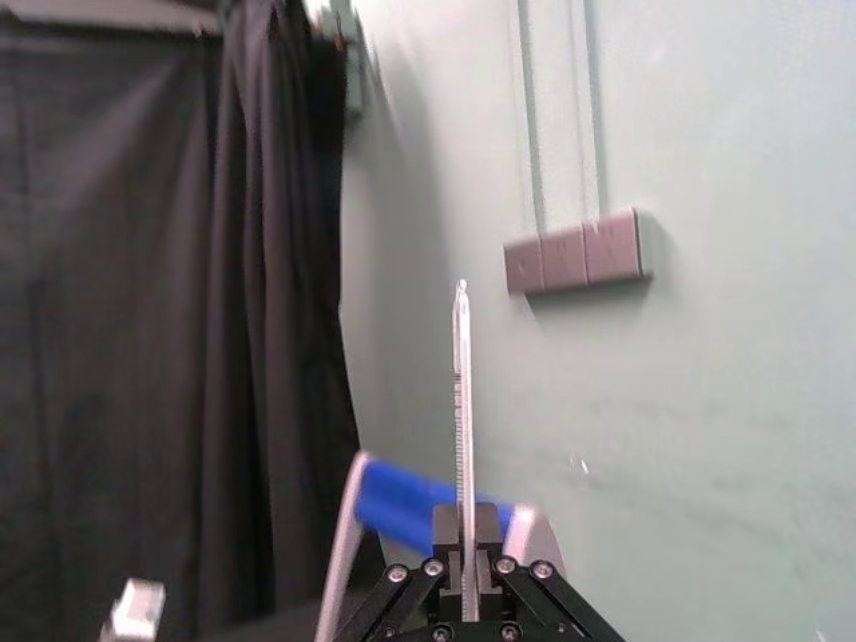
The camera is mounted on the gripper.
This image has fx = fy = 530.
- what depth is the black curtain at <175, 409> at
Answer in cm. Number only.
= 113.3
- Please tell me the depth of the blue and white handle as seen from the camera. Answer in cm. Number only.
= 57.8
